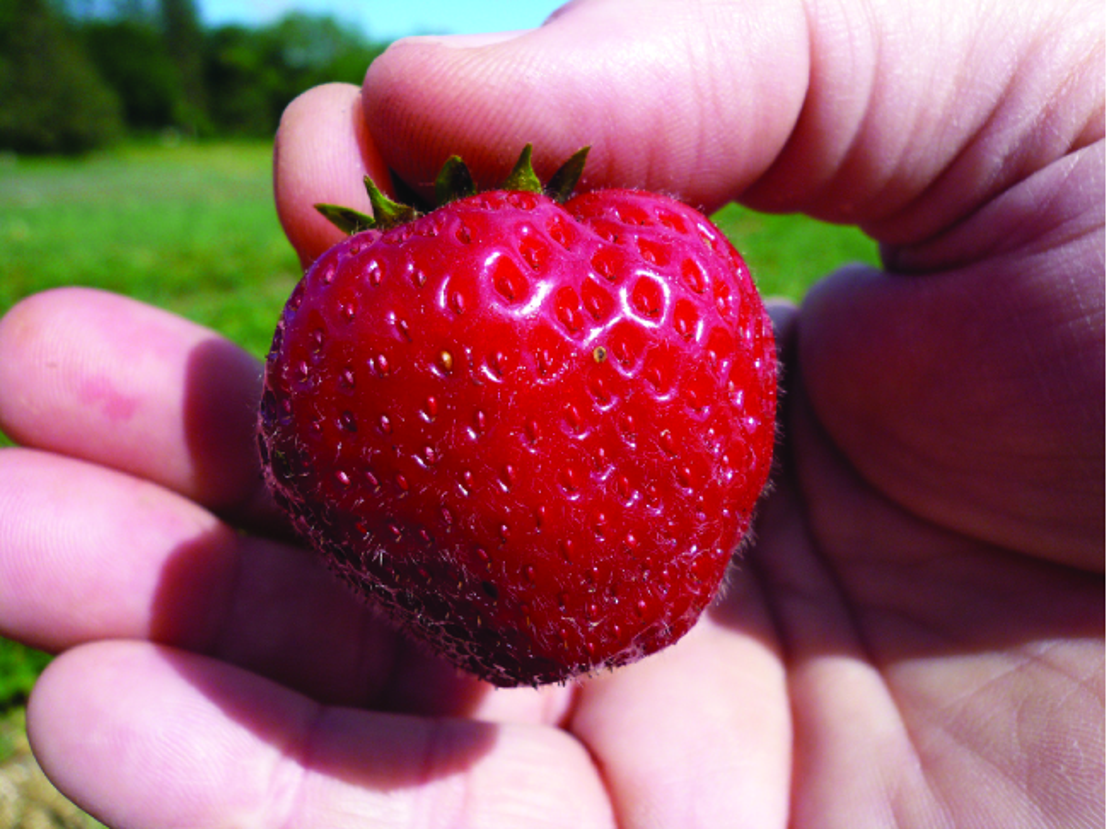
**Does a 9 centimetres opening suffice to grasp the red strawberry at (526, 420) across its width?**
Yes.

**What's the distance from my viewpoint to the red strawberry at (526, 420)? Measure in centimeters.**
The depth is 8.2 centimetres.

